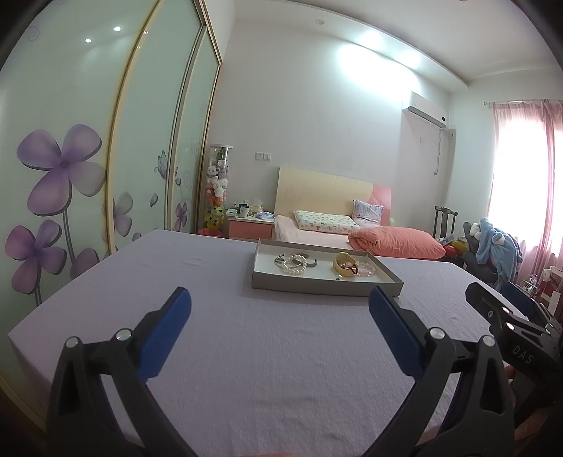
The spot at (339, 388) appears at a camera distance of 19.3 cm.
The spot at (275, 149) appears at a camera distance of 236.8 cm.
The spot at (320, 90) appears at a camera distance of 222.7 cm.
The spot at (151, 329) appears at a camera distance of 6.9 cm.
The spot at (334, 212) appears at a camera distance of 253.3 cm.
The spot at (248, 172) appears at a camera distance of 239.7 cm.
